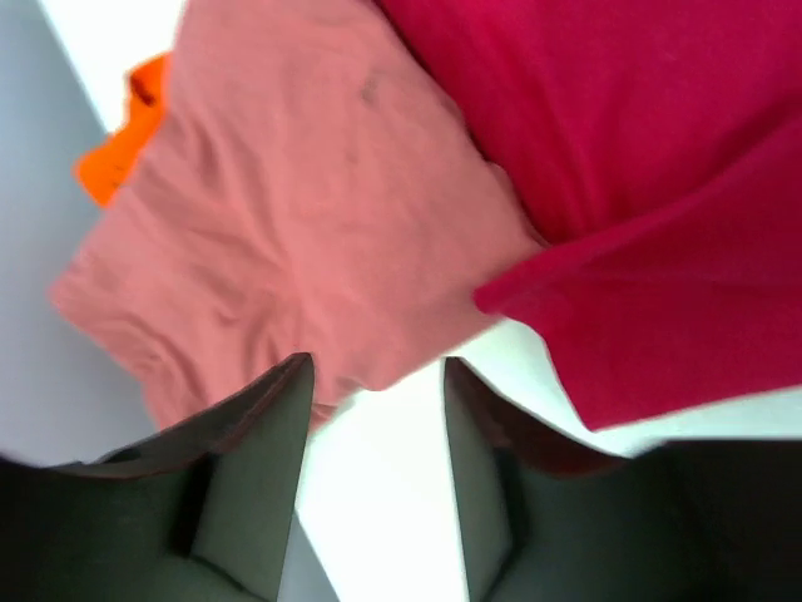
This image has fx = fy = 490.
> Is the gripper located left or right of the red cloth located at x=639, y=119 in the camera view?
left
> Compared with the red cloth located at x=639, y=119, is the orange t-shirt located at x=102, y=169 on the right or the left in the picture?
left
> In this wrist-camera image, is the red cloth located at x=639, y=119 closer to the camera than the orange t-shirt located at x=102, y=169 or farther from it?
closer
